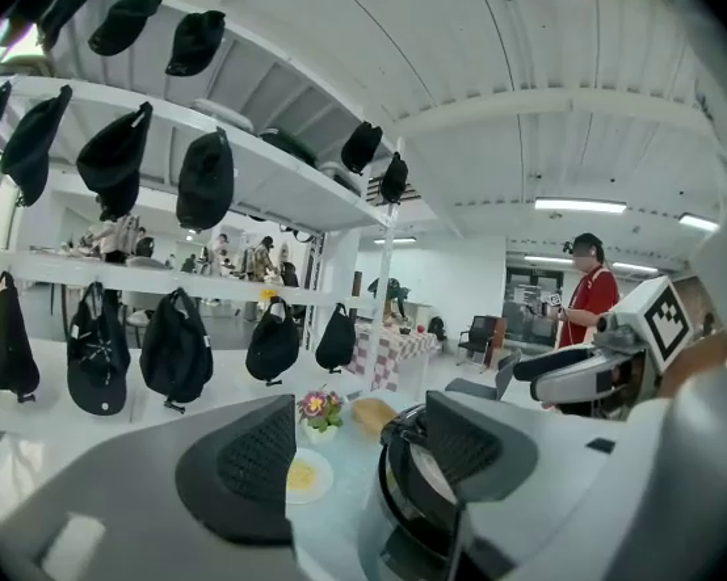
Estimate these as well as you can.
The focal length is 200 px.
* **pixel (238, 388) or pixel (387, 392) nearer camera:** pixel (238, 388)
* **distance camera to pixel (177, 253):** 3.441 m
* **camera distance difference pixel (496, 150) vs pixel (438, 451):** 1.710 m
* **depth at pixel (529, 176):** 1.964 m
